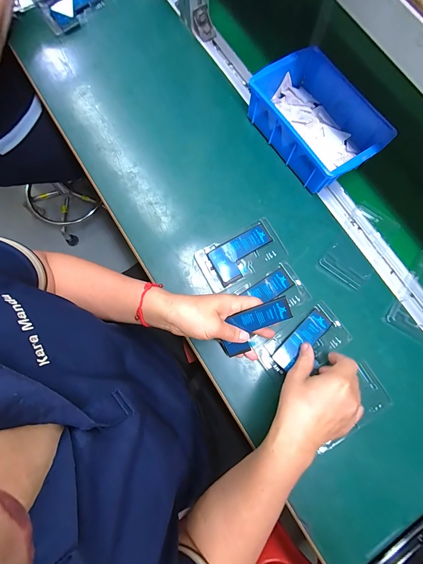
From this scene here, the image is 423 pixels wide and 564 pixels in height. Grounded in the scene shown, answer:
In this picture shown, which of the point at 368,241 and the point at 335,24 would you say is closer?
the point at 368,241

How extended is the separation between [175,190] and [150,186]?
1.65 inches

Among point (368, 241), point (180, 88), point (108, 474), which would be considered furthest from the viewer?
point (180, 88)

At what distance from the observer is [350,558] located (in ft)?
1.135

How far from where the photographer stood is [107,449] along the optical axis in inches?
8.61

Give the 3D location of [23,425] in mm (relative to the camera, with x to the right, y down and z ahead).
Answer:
(-129, 98, 186)

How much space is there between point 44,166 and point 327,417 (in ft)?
2.588

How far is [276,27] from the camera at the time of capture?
634 millimetres

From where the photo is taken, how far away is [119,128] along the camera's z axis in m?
0.469

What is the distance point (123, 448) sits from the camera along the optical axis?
230 millimetres

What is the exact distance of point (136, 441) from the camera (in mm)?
243

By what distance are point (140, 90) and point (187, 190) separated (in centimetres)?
22.0

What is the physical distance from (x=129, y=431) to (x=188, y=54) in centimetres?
60.8

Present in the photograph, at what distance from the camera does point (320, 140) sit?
43.5 centimetres

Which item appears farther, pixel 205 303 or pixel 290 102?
pixel 290 102

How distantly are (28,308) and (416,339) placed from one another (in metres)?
0.483

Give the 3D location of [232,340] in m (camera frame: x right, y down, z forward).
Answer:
(0.027, 0.073, 0.341)

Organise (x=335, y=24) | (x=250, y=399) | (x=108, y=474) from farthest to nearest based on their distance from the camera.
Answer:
(x=335, y=24) > (x=250, y=399) > (x=108, y=474)

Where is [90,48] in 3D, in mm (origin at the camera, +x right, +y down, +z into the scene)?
(-226, -435, 506)

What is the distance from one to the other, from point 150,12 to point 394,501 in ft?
2.935

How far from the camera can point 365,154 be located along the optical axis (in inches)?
14.92

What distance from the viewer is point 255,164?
0.448 meters

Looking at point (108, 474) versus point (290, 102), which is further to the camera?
point (290, 102)
